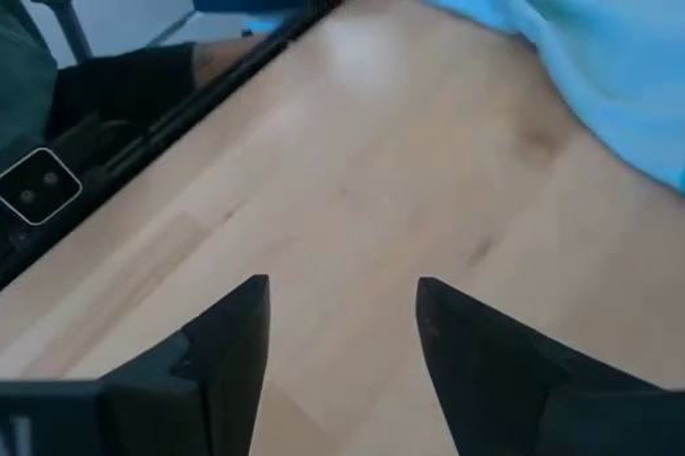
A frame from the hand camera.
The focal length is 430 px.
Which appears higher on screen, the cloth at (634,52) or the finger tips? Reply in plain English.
The cloth at (634,52) is higher in the image.
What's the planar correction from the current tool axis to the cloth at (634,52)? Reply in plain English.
To center the cloth at (634,52) on the tool axis, the gripper moves 19.9 cm right and 7.1 cm up.
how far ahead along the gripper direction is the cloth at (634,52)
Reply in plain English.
For the fingertips to be even with the cloth at (634,52), the arm must advance 19.9 cm.
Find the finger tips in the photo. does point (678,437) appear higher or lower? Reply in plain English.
In the photo, point (678,437) appears lower than the finger tips.
